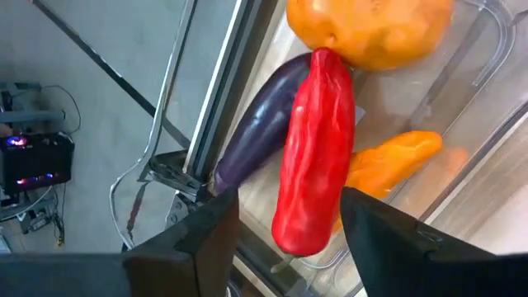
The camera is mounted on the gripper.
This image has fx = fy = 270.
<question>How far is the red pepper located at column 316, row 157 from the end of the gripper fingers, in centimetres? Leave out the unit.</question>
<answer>4.7</answer>
